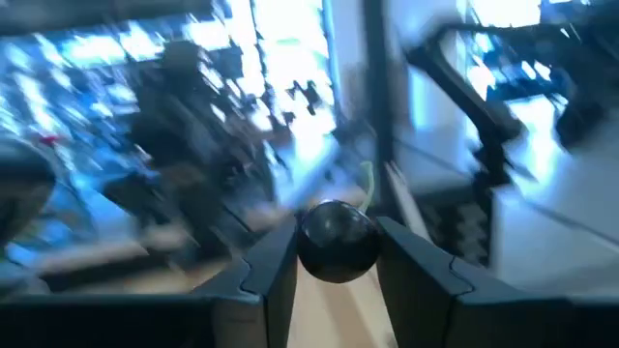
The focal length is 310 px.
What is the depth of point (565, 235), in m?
1.741
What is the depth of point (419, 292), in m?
0.071
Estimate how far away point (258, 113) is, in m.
2.073
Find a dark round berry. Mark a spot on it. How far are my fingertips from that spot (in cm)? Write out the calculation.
Where the fingertips would meet: pixel (340, 231), depth ~ 11.0 cm
Dark round berry: pixel (337, 241), depth ~ 9.6 cm
Ahead = object depth - fingertip depth = 9.6 - 11.0 = -1.4 cm
Right of the fingertips ~ -0.2 cm
Down from the fingertips ~ 0.1 cm
Straight-line distance = sqrt(ahead**2 + right**2 + down**2) = sqrt((-1.4)**2 + (-0.2)**2 + 0.1**2) = 1.4 cm
